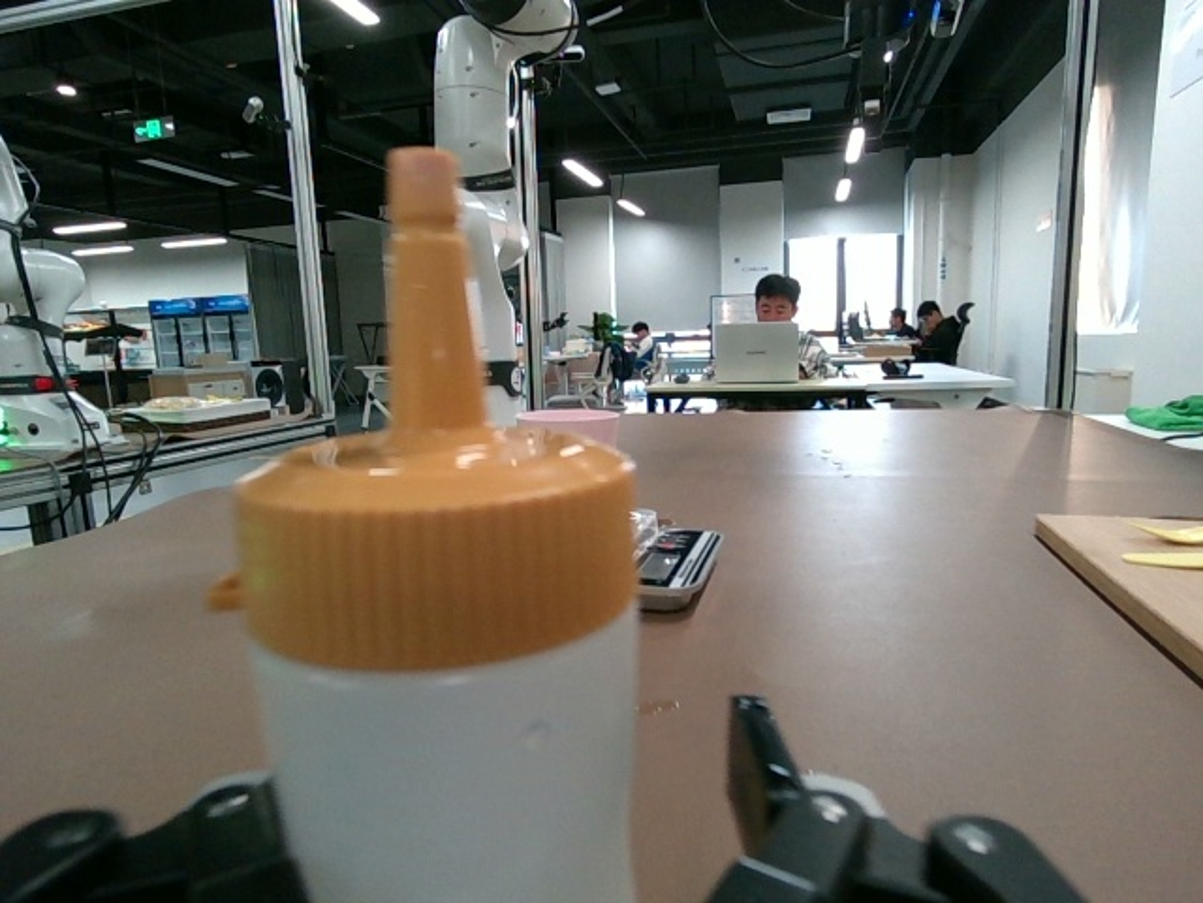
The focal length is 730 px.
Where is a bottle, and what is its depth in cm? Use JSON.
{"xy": [437, 582], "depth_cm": 7.3}
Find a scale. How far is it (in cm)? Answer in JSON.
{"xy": [673, 563], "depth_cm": 50.5}
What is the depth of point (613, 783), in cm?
9.4
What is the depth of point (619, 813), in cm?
9.8
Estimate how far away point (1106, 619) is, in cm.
43.5
